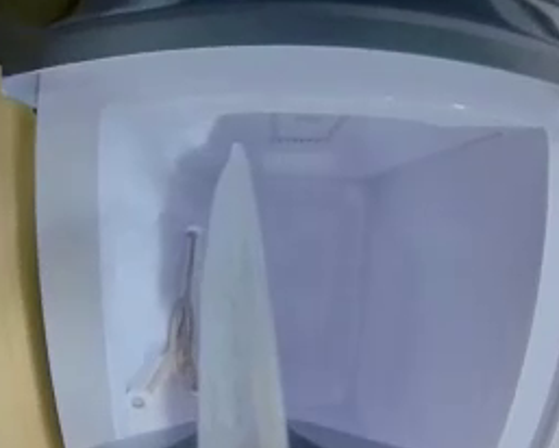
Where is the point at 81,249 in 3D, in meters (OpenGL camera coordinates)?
(-0.075, -0.008, -0.111)

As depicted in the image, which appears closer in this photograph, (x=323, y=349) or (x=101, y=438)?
(x=101, y=438)

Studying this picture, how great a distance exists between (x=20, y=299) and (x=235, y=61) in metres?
0.133

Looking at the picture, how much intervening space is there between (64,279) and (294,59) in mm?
117

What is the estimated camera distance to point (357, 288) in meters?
0.369

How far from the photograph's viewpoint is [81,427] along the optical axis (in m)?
0.113

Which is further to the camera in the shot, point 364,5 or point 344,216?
point 344,216

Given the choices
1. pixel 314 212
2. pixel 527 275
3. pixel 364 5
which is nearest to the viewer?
pixel 364 5

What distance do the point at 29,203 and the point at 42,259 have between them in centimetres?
3.2

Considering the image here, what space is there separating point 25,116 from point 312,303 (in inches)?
12.77

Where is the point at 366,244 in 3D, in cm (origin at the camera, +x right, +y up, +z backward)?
(9.5, -2.2, -35.5)

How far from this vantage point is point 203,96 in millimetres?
112

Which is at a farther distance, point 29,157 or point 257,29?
point 29,157

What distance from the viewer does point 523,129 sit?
121 mm

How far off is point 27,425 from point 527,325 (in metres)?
0.233

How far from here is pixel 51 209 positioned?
0.109 m

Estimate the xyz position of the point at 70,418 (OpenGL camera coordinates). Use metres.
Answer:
(-0.092, -0.086, -0.113)

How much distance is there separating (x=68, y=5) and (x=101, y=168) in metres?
0.057

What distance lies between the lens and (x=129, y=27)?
83 mm

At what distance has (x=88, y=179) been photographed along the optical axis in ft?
0.360

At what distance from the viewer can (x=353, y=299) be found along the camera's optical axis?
1.212ft

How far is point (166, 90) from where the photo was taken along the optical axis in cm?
11.0

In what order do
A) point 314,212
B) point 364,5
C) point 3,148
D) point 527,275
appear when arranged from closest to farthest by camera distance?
point 364,5 → point 3,148 → point 527,275 → point 314,212
